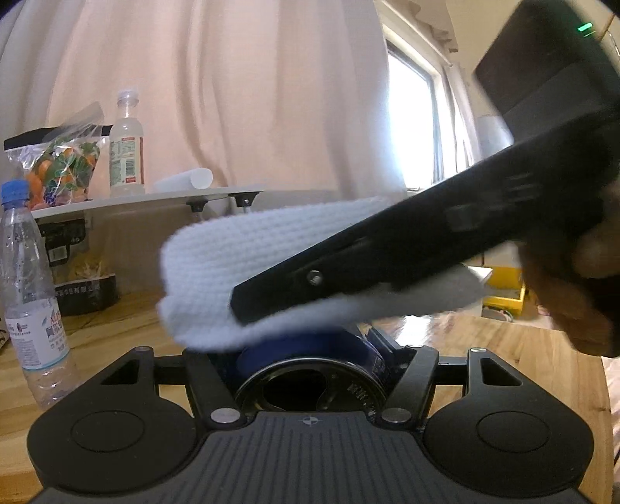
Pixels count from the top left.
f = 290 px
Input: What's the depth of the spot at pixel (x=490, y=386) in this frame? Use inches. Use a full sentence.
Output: From the viewpoint of this photo, the spot at pixel (x=490, y=386) is 2.5 inches away.
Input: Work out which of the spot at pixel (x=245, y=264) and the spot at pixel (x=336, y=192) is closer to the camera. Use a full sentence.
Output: Weighing the spot at pixel (x=245, y=264) against the spot at pixel (x=336, y=192) for camera distance, the nearer is the spot at pixel (x=245, y=264).
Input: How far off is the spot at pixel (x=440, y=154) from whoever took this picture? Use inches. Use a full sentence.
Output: From the lens, the spot at pixel (x=440, y=154) is about 82.5 inches away.
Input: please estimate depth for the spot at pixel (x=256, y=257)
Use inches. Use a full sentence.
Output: Measured from the camera, the spot at pixel (x=256, y=257) is 4.0 inches away.
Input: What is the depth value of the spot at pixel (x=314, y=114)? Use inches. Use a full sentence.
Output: The spot at pixel (x=314, y=114) is at a depth of 35.8 inches.
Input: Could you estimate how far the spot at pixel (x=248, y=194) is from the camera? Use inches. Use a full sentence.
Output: The depth of the spot at pixel (x=248, y=194) is 19.6 inches.
